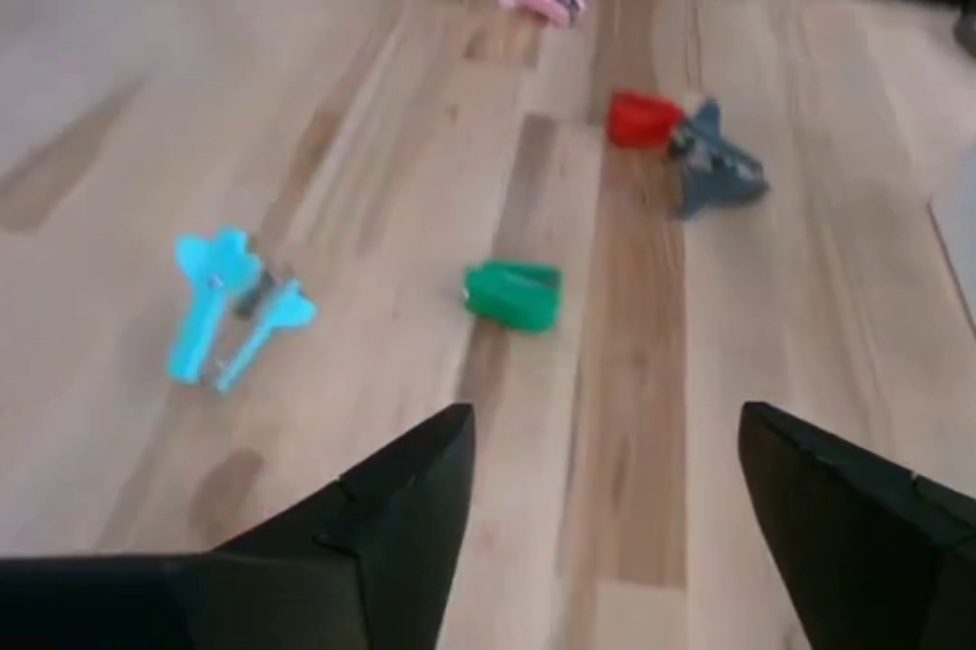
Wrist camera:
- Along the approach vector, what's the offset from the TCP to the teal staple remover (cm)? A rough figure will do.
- Around 10 cm.
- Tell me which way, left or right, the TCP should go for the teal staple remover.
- Left.
